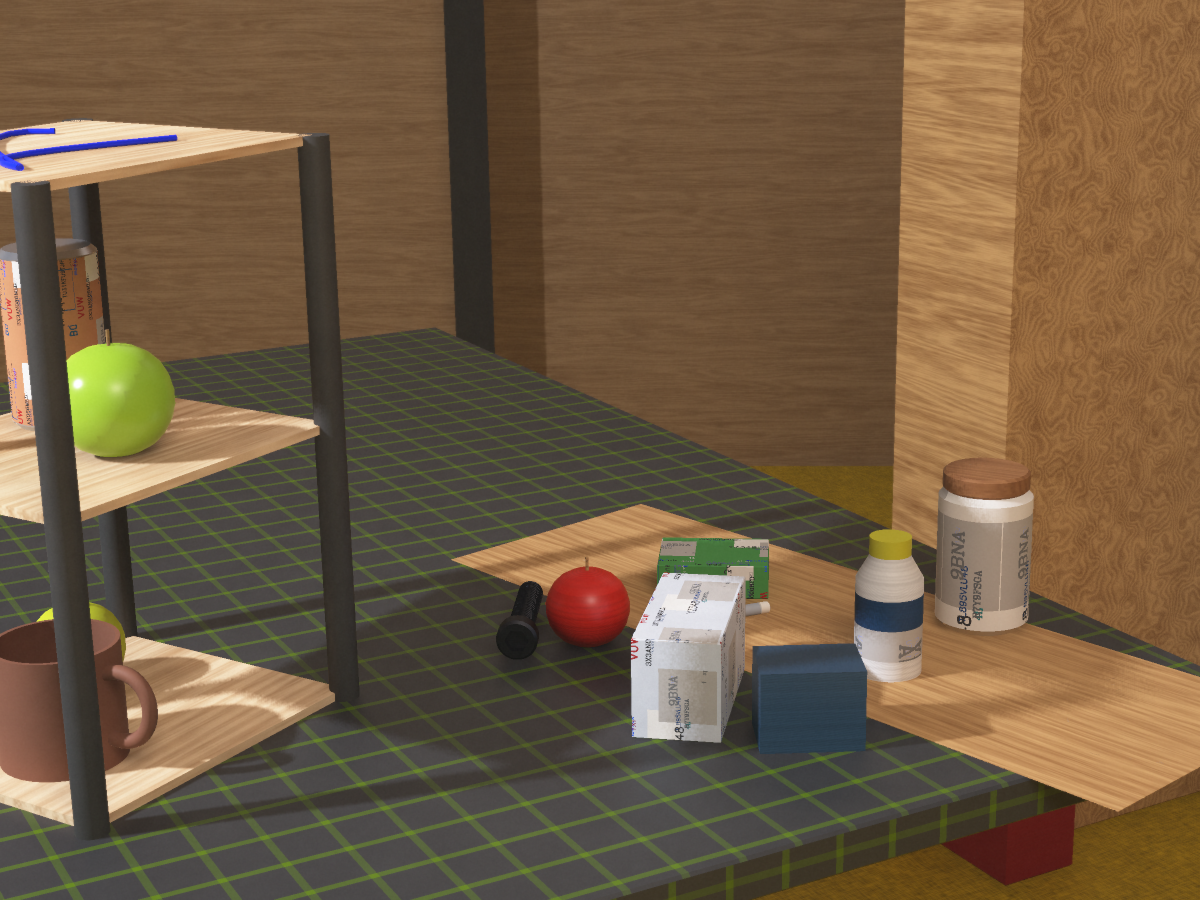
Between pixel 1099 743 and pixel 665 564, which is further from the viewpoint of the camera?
pixel 665 564

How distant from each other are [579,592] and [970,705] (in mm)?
295

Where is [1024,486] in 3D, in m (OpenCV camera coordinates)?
(0.315, 0.027, 1.461)

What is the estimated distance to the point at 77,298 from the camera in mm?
1309

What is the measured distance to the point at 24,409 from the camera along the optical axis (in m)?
1.324

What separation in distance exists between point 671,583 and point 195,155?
452mm

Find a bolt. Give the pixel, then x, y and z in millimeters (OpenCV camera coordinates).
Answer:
(521, 624), at (-58, 128, 1446)

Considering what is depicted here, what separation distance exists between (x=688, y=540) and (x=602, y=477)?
28.9cm

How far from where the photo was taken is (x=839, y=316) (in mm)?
4670

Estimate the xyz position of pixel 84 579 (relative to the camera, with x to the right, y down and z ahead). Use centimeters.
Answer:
(-30.2, 7.6, 115.1)

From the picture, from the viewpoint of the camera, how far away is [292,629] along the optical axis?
59.98 inches

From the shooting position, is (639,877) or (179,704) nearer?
(639,877)

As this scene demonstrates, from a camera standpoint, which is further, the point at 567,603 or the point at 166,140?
the point at 567,603

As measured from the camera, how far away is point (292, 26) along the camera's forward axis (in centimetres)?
455.6

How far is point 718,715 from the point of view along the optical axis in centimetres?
130.1

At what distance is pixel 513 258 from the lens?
4676mm

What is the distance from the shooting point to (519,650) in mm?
1453

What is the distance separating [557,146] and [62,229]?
121.1 cm
